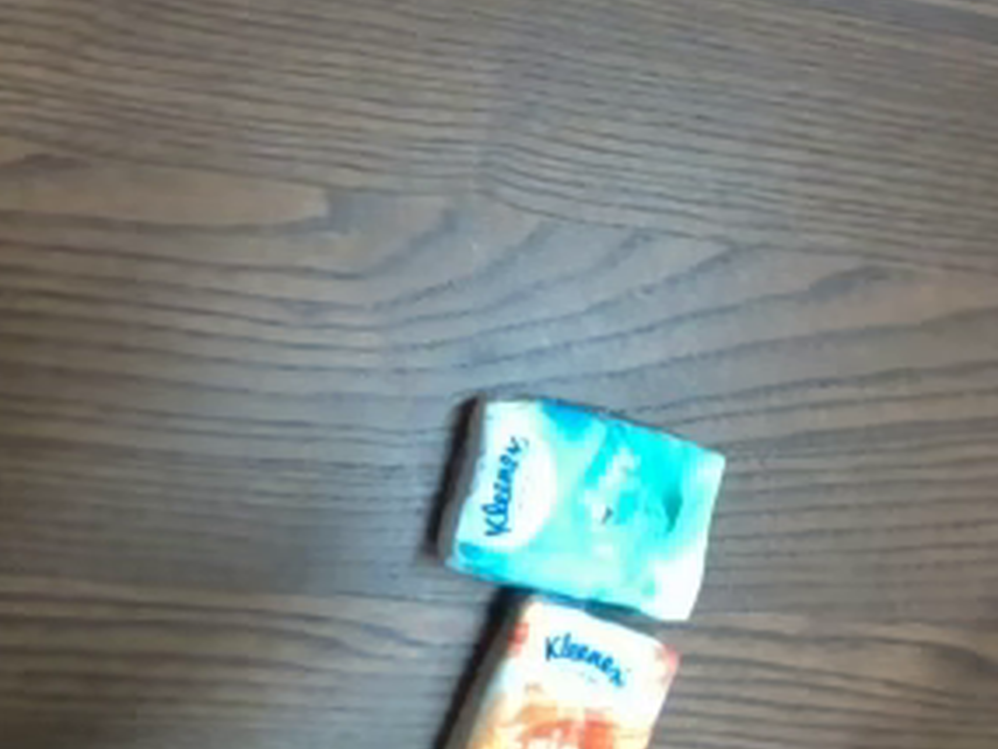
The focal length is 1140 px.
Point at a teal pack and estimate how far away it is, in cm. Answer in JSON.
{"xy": [579, 516], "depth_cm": 32.8}
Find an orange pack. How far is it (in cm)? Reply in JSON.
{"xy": [555, 736], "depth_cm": 33.0}
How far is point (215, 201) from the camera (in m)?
0.335
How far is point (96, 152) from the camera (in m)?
0.328
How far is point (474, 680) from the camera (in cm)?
35.1
